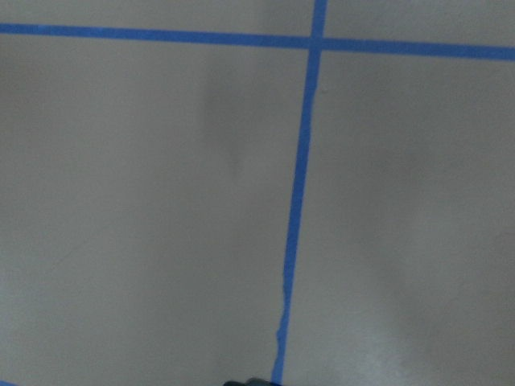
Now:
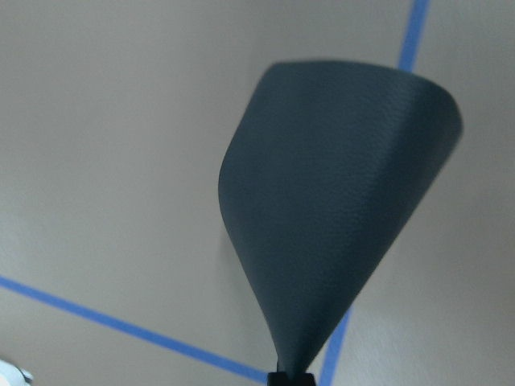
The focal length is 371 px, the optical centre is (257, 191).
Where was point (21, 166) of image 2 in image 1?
out of view
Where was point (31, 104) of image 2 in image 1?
out of view
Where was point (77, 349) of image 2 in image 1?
out of view
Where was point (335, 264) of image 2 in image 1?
out of view
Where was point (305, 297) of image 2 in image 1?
out of view
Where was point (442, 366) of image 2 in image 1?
out of view
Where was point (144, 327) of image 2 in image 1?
out of view
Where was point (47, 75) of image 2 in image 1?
out of view
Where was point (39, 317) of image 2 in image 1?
out of view
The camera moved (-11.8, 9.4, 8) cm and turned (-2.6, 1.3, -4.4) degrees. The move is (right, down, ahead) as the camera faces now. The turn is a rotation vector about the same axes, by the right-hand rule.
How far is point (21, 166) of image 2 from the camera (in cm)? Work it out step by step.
Match in image 1: out of view, so can't triangulate
Depth ≈ 34.2 cm
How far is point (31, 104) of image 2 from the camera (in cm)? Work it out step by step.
Match in image 1: out of view, so can't triangulate
Depth ≈ 33.2 cm
